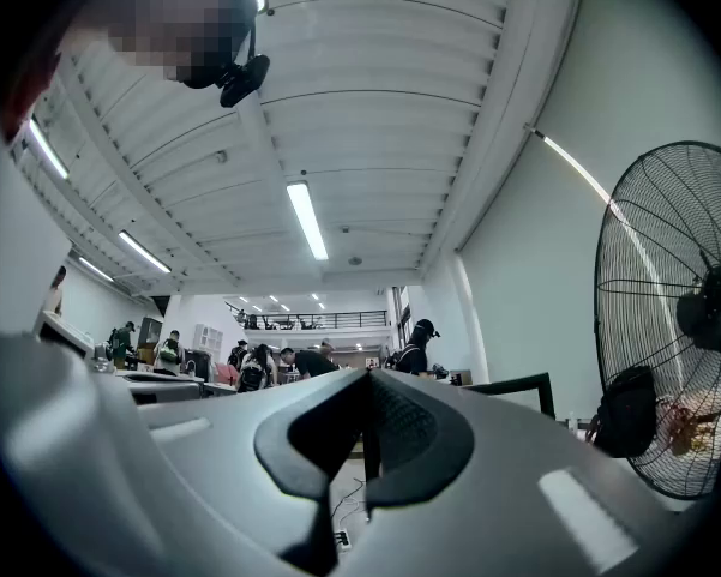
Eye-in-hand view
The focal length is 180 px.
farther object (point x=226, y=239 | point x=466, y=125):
point x=226, y=239
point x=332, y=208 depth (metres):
2.05
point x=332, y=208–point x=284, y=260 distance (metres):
1.46
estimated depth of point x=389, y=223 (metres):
2.32
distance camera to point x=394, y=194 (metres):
1.89
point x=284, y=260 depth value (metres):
3.01
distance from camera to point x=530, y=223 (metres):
1.08
